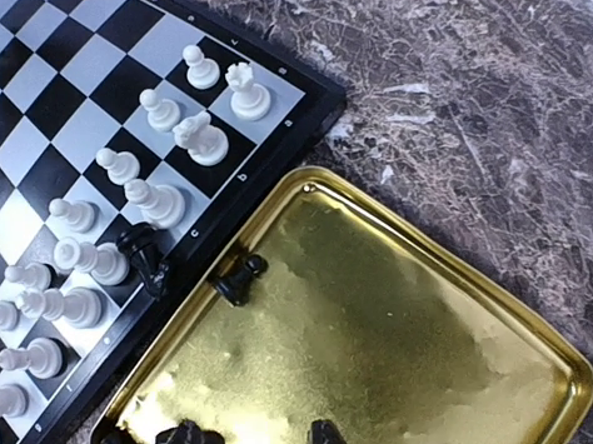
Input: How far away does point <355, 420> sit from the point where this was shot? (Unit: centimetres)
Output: 17.1 cm
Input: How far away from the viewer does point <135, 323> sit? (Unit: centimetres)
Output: 17.4 cm
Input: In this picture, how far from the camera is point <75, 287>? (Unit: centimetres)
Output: 18.0 cm
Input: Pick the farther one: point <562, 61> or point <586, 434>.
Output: Point <562, 61>
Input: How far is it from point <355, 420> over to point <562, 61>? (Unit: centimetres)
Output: 21.4 cm
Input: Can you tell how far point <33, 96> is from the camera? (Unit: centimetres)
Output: 20.7 cm
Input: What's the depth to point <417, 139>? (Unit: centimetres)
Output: 19.7 cm
